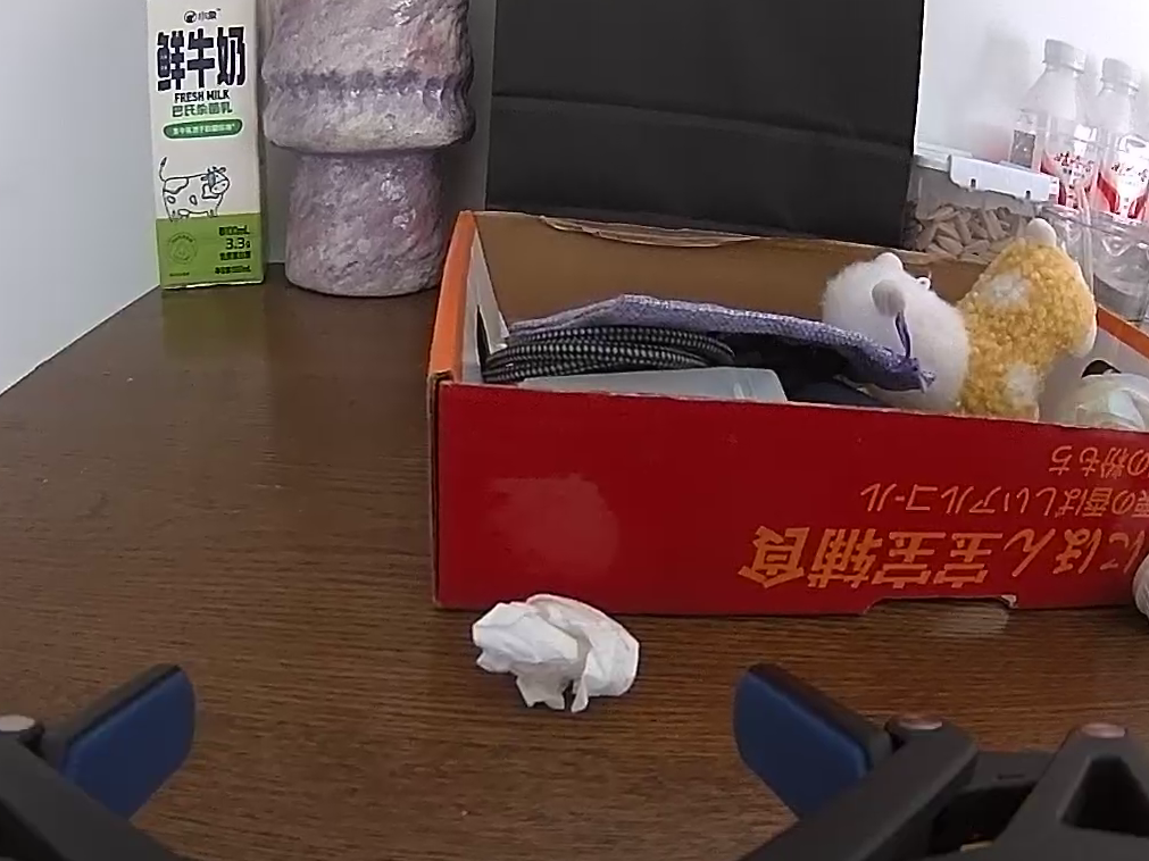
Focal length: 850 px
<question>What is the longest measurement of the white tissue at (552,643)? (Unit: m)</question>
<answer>About 0.041 meters.</answer>
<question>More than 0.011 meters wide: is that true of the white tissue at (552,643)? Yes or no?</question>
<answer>Yes.</answer>
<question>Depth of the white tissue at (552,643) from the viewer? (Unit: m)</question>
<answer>About 0.196 meters.</answer>
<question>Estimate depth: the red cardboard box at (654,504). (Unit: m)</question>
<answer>About 0.219 meters.</answer>
